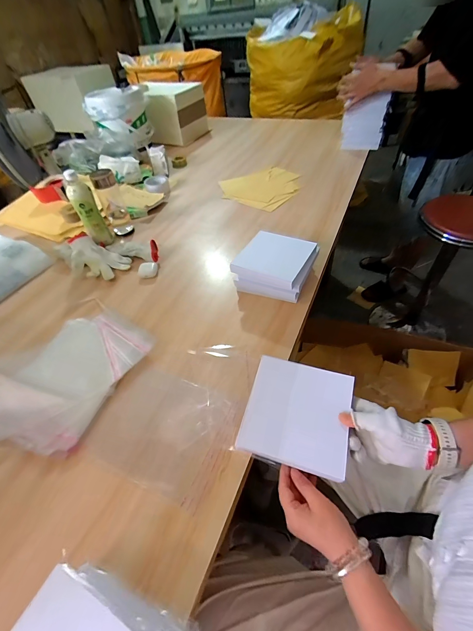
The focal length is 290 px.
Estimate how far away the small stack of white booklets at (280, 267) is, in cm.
68.1
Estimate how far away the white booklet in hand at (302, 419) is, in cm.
43.5
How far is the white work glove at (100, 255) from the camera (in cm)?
80.7
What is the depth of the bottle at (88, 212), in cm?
83.0
